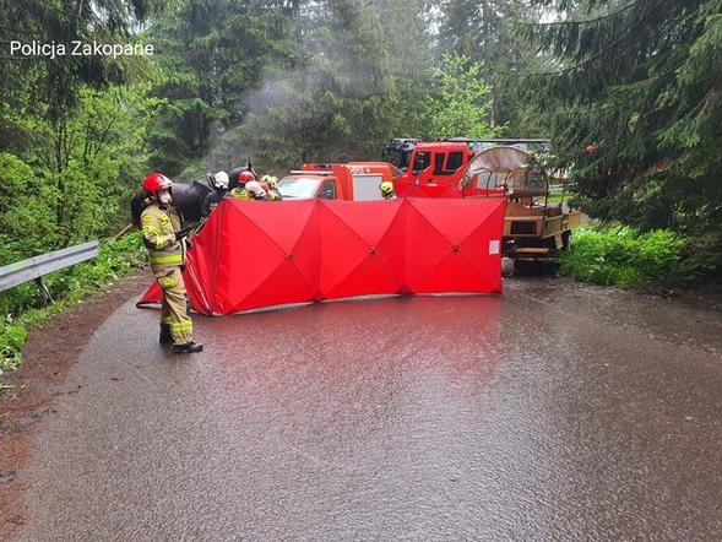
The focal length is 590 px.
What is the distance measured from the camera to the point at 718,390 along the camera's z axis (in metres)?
4.96

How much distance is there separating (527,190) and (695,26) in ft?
15.4

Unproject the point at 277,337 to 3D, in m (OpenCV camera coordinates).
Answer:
(-0.96, 0.77, 6.86)

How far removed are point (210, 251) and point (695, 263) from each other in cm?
738

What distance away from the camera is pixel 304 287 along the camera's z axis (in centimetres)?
864

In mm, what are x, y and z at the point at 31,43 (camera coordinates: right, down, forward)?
(-4455, -3072, 8000)

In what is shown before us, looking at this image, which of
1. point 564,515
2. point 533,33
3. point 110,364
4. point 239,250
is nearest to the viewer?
point 564,515

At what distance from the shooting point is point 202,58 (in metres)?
27.3

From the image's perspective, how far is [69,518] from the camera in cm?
315

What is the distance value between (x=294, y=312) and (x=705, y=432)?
17.3 ft

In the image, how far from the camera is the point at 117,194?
570 inches

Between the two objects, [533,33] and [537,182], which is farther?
[537,182]

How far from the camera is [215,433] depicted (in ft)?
13.8

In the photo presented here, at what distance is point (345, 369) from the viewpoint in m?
5.68

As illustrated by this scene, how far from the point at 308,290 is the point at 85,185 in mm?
5841

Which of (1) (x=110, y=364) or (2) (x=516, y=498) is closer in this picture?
(2) (x=516, y=498)

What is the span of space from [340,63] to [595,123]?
19.3 m

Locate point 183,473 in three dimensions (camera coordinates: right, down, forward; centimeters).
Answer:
(-109, 124, 363)

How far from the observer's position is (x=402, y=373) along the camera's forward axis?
18.2 ft

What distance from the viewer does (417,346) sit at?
21.2 ft

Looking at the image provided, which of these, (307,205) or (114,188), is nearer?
(307,205)

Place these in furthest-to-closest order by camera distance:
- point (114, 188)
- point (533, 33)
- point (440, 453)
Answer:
point (114, 188) → point (533, 33) → point (440, 453)

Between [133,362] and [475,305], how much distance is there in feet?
15.7
